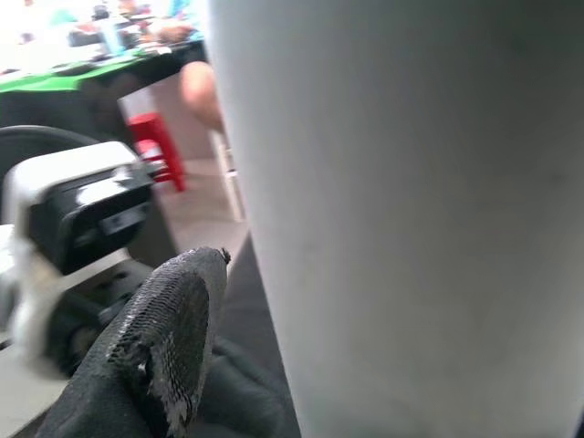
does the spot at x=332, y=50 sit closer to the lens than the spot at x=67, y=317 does yes
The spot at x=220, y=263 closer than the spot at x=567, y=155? no
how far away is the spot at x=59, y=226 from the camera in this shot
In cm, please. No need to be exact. 13 cm
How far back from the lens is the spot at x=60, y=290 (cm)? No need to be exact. 14 cm
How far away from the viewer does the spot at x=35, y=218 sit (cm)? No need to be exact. 13 cm
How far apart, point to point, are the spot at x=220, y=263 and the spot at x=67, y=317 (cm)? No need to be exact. 10 cm
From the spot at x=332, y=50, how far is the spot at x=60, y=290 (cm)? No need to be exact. 15 cm
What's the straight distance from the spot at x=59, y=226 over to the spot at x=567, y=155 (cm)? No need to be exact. 14 cm
